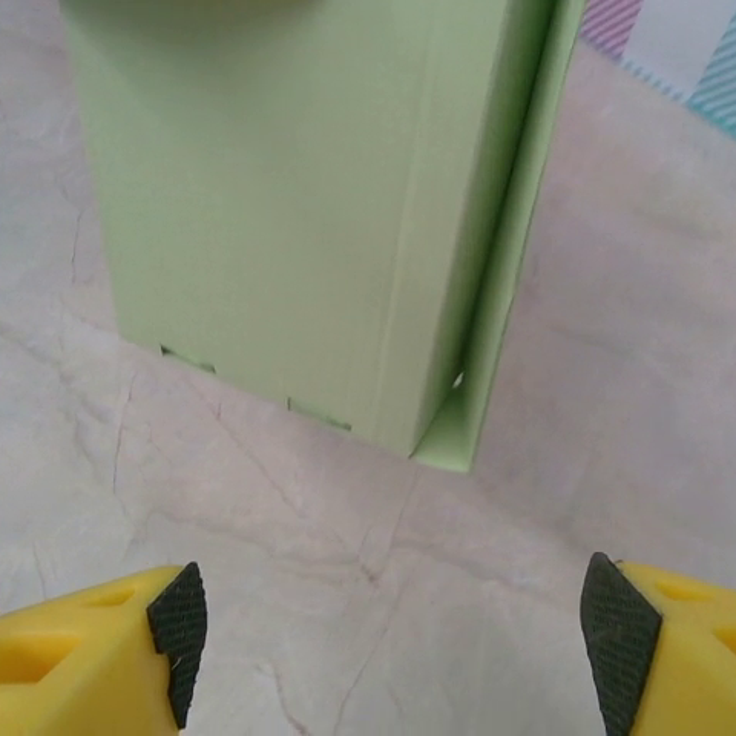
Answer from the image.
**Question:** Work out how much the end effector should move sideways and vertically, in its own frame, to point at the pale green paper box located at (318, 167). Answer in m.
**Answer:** left 0.016 m / up 0.055 m

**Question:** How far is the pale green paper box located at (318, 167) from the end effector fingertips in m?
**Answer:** 0.084 m

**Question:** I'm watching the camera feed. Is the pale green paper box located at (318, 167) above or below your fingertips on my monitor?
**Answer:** above

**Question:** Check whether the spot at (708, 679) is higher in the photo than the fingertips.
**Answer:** no

